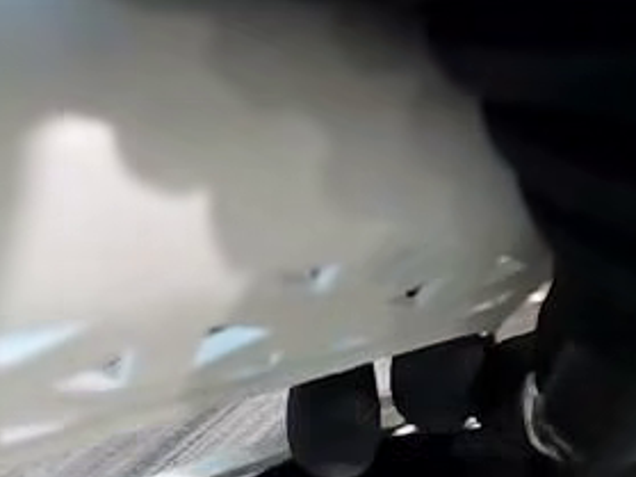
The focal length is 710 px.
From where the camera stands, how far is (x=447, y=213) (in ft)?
0.27

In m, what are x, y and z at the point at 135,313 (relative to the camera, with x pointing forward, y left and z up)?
(0.065, 0.017, -0.007)

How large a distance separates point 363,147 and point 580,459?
0.06 m

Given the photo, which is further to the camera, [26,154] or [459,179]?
[459,179]

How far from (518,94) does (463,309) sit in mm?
44

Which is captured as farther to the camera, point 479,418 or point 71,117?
point 479,418

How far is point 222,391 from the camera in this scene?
85 mm

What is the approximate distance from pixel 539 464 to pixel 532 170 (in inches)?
3.99

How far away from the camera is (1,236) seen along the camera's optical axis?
0.174 feet

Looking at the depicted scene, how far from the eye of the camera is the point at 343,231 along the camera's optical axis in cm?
7.1

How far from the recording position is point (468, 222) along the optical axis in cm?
8.4

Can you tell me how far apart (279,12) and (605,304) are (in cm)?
4.3

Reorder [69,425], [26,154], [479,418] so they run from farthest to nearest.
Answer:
1. [479,418]
2. [69,425]
3. [26,154]

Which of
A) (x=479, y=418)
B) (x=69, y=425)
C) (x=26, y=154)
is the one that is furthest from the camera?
(x=479, y=418)

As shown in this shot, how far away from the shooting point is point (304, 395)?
11.0cm

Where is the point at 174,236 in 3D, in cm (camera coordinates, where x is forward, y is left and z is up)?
(6.1, 1.2, 0.0)

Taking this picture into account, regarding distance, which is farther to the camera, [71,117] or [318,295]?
[318,295]

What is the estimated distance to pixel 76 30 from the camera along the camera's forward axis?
5.6 cm

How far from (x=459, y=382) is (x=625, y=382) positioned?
0.129 feet

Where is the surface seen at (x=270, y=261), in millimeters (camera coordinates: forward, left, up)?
(68, 5, -2)

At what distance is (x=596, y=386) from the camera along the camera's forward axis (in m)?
0.09

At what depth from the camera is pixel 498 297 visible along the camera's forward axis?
0.10 meters

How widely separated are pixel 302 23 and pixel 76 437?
0.05m
